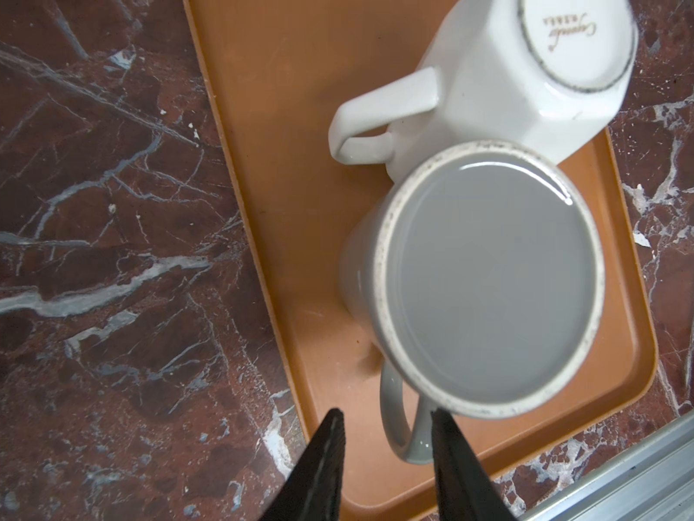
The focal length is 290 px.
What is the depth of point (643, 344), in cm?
23.8
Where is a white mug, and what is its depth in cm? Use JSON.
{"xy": [524, 73], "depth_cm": 9.5}
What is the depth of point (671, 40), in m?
0.266
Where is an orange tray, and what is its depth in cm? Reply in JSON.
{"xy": [289, 57], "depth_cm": 18.4}
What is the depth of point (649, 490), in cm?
24.3
